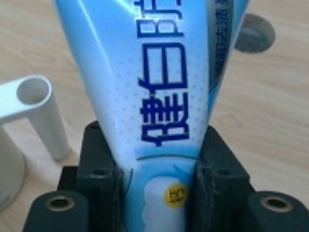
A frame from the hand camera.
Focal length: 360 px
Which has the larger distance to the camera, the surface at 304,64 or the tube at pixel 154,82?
surface at 304,64
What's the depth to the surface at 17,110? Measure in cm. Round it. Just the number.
20
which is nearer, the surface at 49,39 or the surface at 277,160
surface at 277,160
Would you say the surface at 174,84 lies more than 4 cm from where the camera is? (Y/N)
Y
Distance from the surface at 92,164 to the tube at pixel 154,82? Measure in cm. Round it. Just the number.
2
